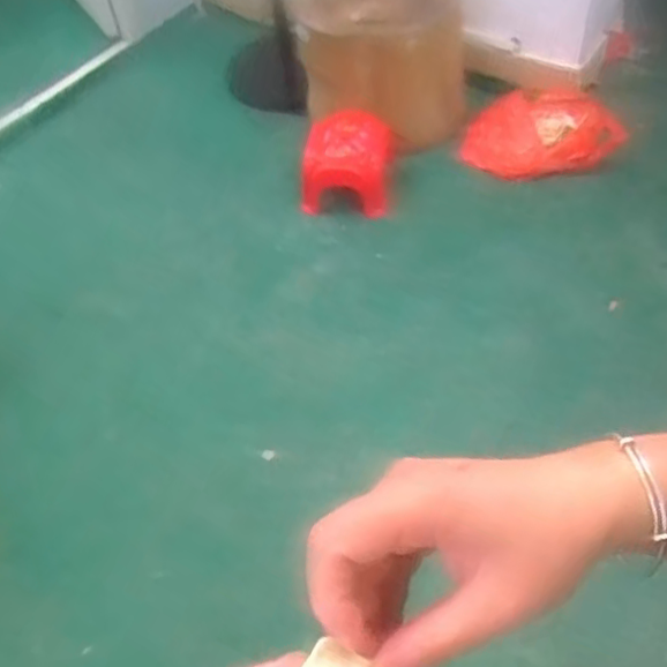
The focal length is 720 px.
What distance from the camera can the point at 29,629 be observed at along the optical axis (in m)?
1.340

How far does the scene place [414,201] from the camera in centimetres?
191.1

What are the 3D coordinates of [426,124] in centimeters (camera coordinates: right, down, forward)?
(24.9, -55.9, 194.8)

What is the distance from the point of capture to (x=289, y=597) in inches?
55.55

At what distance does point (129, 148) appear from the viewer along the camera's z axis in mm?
2135

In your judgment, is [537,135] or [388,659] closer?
[388,659]

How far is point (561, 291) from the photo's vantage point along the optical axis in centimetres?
173.6

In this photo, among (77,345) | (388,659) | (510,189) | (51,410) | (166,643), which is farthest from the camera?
(510,189)

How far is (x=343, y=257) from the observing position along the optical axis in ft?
6.203

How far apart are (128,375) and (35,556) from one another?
1.427 ft

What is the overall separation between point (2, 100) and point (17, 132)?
13.0 centimetres

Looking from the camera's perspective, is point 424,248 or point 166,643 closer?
point 166,643

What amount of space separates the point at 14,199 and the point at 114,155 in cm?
30.2

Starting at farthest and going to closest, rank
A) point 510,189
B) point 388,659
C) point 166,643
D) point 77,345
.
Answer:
point 510,189 > point 77,345 > point 166,643 > point 388,659

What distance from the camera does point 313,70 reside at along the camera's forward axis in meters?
1.937

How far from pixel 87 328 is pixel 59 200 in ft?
1.622

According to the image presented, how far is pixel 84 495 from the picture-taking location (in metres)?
1.445

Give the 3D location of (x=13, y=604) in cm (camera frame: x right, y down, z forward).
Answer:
(-59.7, 50.6, 136.0)

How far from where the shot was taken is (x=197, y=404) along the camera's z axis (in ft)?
5.425

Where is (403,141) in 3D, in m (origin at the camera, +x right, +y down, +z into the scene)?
(0.190, -0.519, 1.971)

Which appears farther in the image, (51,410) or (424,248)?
(424,248)

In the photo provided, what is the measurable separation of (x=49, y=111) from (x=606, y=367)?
1732 mm

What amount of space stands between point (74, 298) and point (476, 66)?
1.236m
